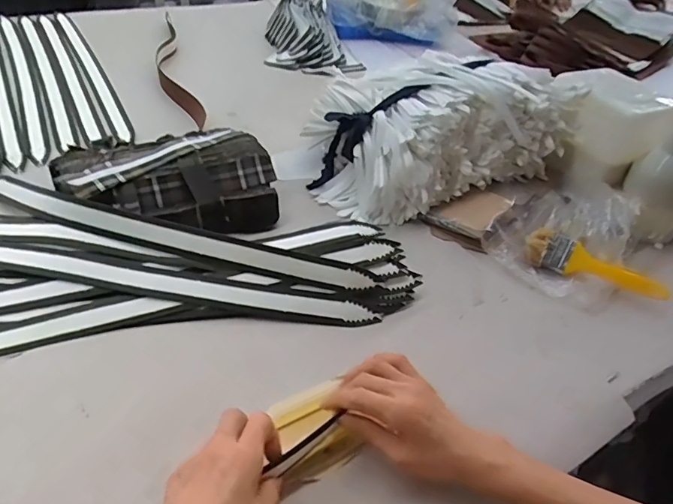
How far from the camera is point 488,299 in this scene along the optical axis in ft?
2.033

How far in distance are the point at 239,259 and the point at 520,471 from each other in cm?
35.4

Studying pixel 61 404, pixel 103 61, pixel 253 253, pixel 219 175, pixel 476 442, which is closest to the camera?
pixel 476 442

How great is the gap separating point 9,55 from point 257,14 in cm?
59.1

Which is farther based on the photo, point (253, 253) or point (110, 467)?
point (253, 253)

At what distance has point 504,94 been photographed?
0.707 meters

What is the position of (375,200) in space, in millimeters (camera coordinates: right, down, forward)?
(55, -72, 702)

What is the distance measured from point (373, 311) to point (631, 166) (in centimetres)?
46.3

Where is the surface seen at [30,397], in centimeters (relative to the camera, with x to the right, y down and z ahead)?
(-28.6, 13.6, 46.9)

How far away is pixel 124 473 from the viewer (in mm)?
434

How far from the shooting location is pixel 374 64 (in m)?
1.202

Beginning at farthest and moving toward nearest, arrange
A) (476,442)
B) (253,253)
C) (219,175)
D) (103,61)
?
(103,61) > (219,175) > (253,253) > (476,442)

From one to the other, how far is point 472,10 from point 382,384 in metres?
1.503

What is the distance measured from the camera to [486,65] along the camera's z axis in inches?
29.74

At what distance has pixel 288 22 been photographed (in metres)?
1.177

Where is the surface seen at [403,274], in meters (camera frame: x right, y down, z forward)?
(0.080, 0.027, 0.599)

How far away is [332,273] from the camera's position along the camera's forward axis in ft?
1.875

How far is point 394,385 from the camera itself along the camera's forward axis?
43.1cm

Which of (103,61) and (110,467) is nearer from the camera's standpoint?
(110,467)

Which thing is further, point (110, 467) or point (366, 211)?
point (366, 211)

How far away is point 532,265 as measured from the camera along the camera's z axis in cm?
67.2

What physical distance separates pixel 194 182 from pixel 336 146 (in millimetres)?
239

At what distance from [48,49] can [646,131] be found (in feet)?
3.763
